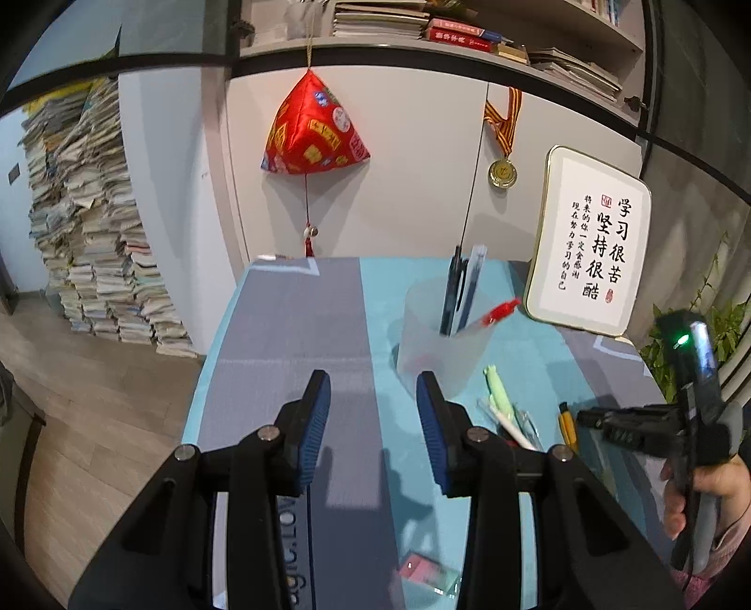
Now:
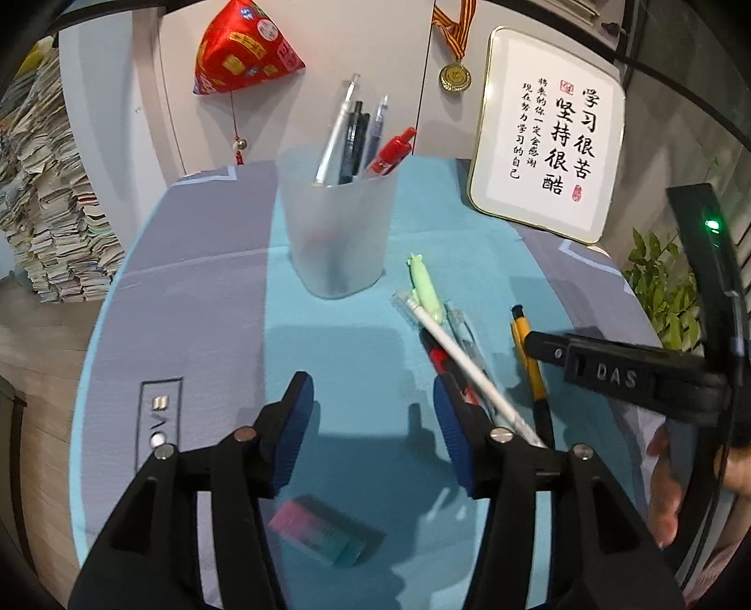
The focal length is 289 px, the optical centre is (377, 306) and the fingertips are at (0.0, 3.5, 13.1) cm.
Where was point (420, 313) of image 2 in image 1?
[499, 415]
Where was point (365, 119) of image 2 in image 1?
[464, 265]
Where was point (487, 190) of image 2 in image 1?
[540, 301]
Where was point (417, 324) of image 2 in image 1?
[497, 423]
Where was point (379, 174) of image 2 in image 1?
[489, 328]
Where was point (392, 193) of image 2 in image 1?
[490, 335]
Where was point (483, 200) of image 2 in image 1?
[536, 310]
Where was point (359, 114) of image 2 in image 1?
[465, 262]
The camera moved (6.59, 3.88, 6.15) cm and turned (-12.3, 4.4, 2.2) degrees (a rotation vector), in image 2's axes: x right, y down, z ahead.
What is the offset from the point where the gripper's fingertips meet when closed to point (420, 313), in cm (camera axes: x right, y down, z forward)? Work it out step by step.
Match in image 1: (499, 415)
Lens distortion: too large to triangulate
Depth ≈ 19.1 cm
Right of the camera = (x - centre x) × depth / focal length = (420 - 377) × 19.1 / 289 = 2.8 cm
Down from the camera = (y - centre y) × depth / focal length = (313 - 306) × 19.1 / 289 = 0.5 cm
From the fingertips = (right, down, depth) - fingertips = (2.8, 0.5, 19.1) - (0.0, 3.5, 13.1) = (2.8, -3.0, 6.0) cm
Would the fingertips close on that exact spot? no
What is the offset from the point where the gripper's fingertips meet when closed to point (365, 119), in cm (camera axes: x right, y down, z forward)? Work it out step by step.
Match in image 1: (464, 265)
Lens distortion: too large to triangulate
Depth ≈ 16.2 cm
Right of the camera ≈ -0.8 cm
Down from the camera ≈ -12.4 cm
From the fingertips = (right, down, depth) - fingertips = (-0.8, -12.4, 16.2) - (0.0, 3.5, 13.1) = (-0.8, -15.9, 3.1) cm
Would the fingertips close on that exact spot? no
